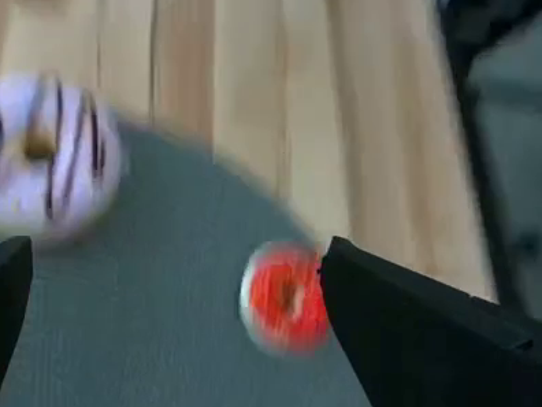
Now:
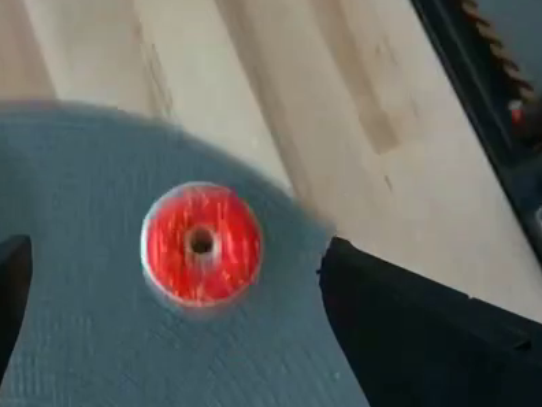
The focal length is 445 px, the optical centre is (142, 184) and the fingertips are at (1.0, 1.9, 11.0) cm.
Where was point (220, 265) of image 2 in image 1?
[297, 317]
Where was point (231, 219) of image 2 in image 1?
[316, 285]
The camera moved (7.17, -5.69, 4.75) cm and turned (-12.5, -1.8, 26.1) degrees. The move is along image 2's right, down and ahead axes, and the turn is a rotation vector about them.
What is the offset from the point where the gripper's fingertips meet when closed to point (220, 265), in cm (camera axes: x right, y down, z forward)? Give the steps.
Same point in image 1: (297, 317)
Lens distortion: small
Corrected for the turn = (297, 317) rotated by (12.5, 1.8, -26.1) degrees = (330, 138)
Disparity in y = 138 − 265 = -127 px
Pixels from centre = 138 − 184 = -46 px
Depth = (focal length × move down − pixels from centre × move ahead) / disparity = (445 × (-5.69) − (-46) × 4.75) / (-127) = (-2532.05 − (-218.5)) / (-127) = -2313.55 / (-127) = 18.2 cm
Right of the camera = (x − centre x) × depth / focal length = (220 − 142) × 18.2 / 445 = 3.2 cm
Down from the camera = (y − centre y) × depth / focal length = (265 − 184) × 18.2 / 445 = 3.3 cm
Offset = (right, down, depth) − fingertips = (3.2, 3.3, 18.2) − (1.0, 1.9, 11.0) = (2.2, 1.4, 7.2) cm
Is that point where the fingertips would close? no
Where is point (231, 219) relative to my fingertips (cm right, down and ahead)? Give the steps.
Same point in image 1: (316, 285)
Lens distortion: small
Corrected for the turn = (316, 285) rotated by (12.5, 1.8, -26.1) degrees = (336, 100)
Disparity in y = 100 − 219 = -119 px
Pixels from centre = 100 − 184 = -84 px
Depth = (focal length × move down − pixels from centre × move ahead) / disparity = (445 × (-5.69) − (-84) × 4.75) / (-119) = (-2532.05 − (-399)) / (-119) = -2133.05 / (-119) = 17.9 cm
Right of the camera = (x − centre x) × depth / focal length = (231 − 142) × 17.9 / 445 = 3.6 cm
Down from the camera = (y − centre y) × depth / focal length = (219 − 184) × 17.9 / 445 = 1.4 cm
Offset = (right, down, depth) − fingertips = (3.6, 1.4, 17.9) − (1.0, 1.9, 11.0) = (2.6, -0.5, 6.9) cm
Is that point where the fingertips would close? no
